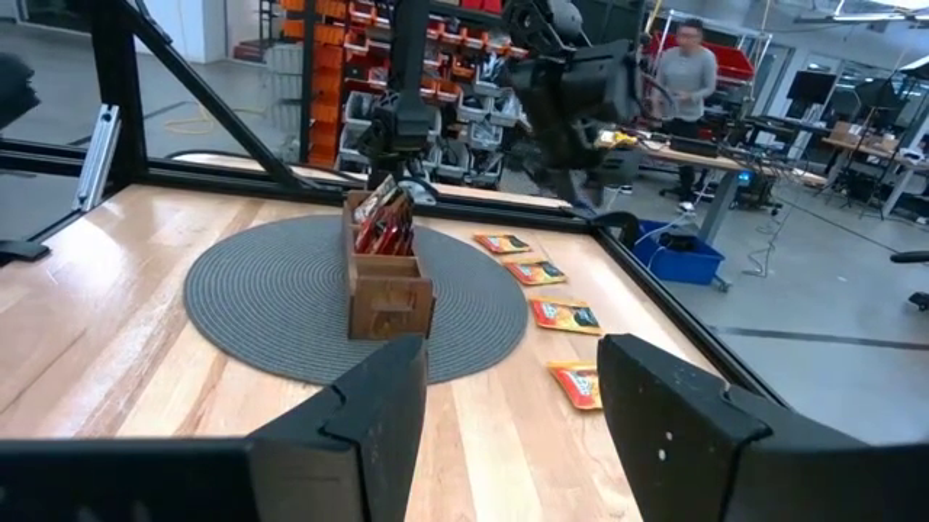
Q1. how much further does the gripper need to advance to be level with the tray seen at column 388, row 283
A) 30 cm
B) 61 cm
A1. A) 30 cm

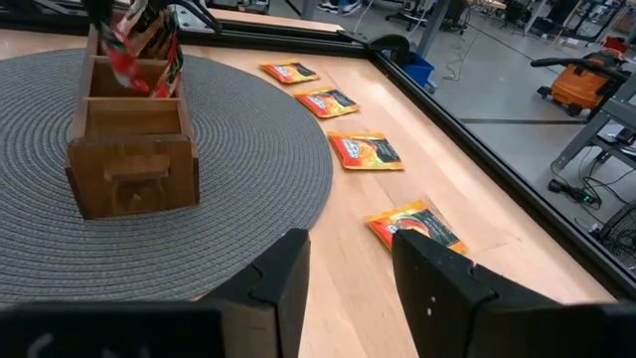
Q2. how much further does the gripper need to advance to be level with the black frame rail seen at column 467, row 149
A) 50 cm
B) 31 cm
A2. B) 31 cm

